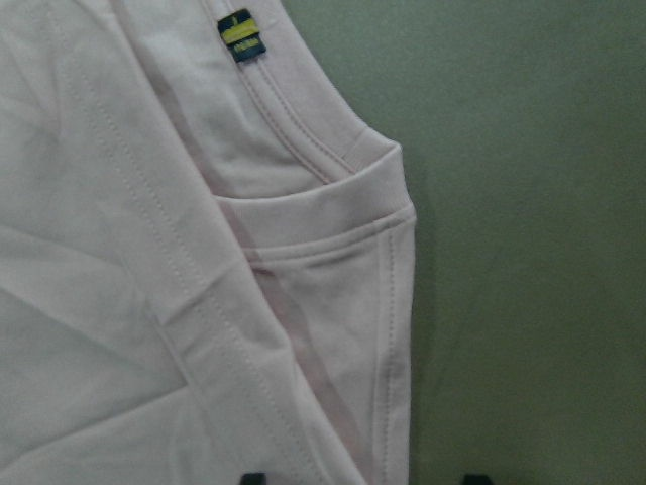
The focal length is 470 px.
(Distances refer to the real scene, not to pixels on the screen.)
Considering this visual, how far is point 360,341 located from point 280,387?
0.096ft

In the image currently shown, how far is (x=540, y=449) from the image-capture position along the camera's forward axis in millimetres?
146

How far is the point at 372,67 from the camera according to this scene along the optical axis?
0.156 metres

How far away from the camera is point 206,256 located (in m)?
0.149

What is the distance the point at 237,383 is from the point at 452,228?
85 mm

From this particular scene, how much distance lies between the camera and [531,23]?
153 mm

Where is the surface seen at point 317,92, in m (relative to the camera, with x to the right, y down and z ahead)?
(-0.002, -0.049, 0.155)

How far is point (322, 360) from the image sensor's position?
151 mm

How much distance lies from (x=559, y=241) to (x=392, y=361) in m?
0.066

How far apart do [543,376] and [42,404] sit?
16.4 centimetres

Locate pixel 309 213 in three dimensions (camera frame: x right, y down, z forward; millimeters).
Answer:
(-5, -9, 152)

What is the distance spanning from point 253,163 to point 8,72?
92mm

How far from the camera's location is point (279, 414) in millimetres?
147

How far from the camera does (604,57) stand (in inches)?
5.94

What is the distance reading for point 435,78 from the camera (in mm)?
154

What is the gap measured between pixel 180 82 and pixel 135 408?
0.359 ft

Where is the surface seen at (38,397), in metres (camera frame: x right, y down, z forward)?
(-0.096, 0.053, 0.156)

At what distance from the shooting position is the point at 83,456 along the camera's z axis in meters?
0.154
